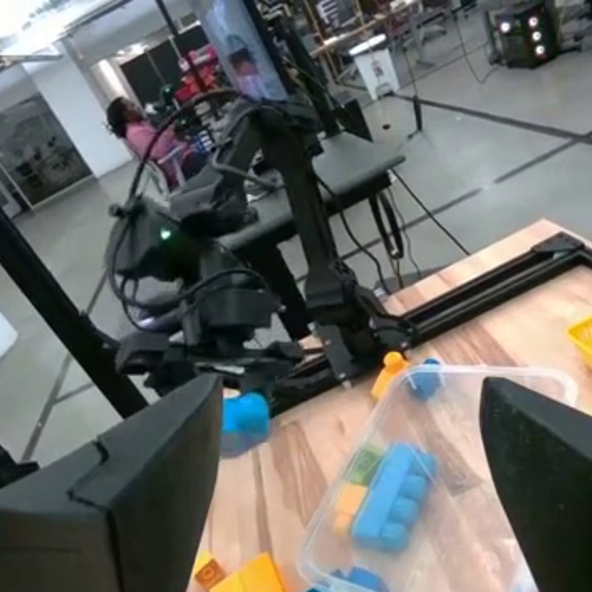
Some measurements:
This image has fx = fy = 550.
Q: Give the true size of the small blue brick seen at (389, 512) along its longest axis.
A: about 4.8 inches
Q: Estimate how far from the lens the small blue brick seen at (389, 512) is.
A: about 23.6 inches
